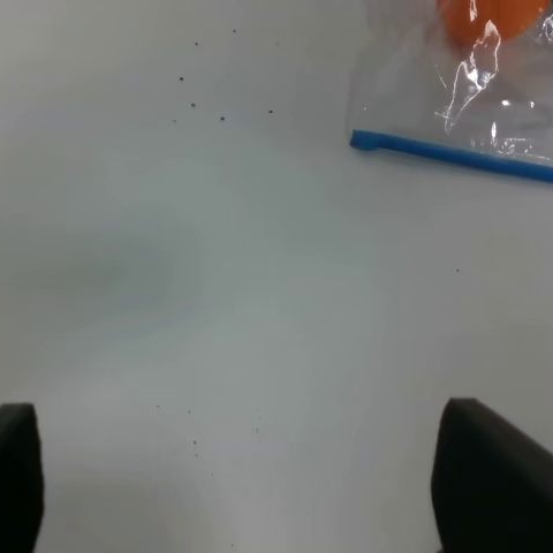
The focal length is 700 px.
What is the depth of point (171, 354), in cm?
37.8
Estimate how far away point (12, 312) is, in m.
0.389
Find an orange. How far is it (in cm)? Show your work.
Position in the image: (490, 17)
Edge pixels: (444, 24), (533, 24)
Size in the image = 533 - 444 = 89 px
True size ≈ 6.2 cm
Depth = focal length * true size / size in the image = 700 * 6.2 / 89 = 48.8 cm
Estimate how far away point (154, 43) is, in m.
0.498
